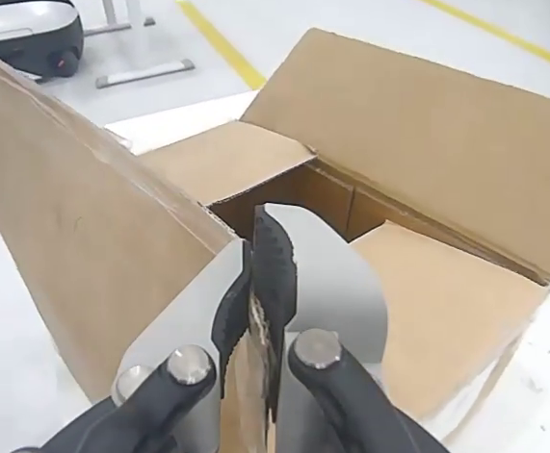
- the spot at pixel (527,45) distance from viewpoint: 2467 millimeters
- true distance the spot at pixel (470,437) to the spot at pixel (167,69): 2185 millimeters
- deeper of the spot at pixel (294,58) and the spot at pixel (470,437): the spot at pixel (294,58)
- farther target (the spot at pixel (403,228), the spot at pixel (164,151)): the spot at pixel (164,151)
